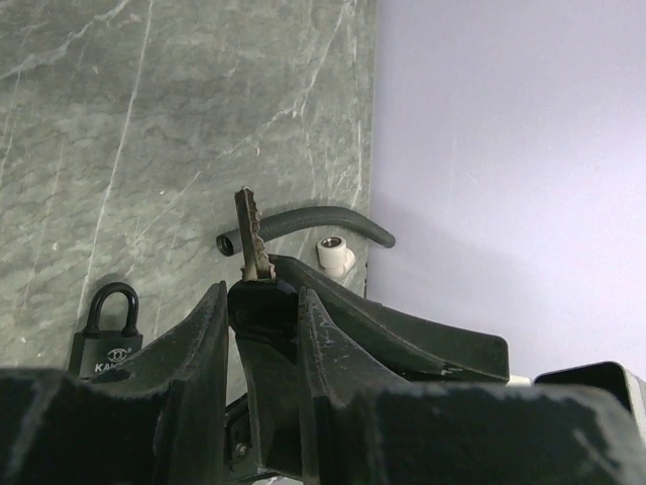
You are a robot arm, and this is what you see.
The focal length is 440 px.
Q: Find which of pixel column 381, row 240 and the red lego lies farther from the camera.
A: I don't see the red lego anywhere in the frame.
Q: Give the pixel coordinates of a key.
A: column 249, row 230
